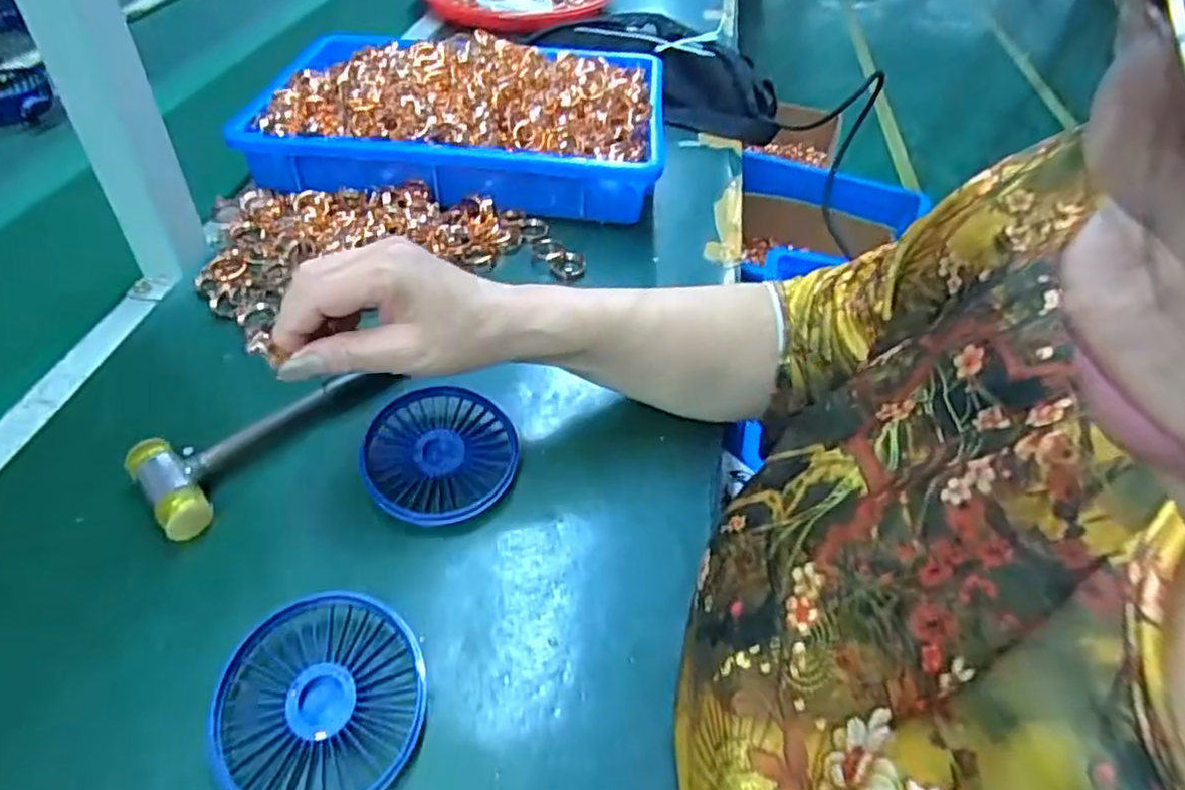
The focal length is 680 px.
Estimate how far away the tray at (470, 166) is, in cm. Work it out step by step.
Edge pixels: (230, 119), (664, 152)
True span ≈ 41.1 cm
Span in the image = √((664 − 230)² + (152 − 119)²) = 435 px
Depth = focal length × true span / span in the image = 680 × 41.1 / 435 = 64.2 cm
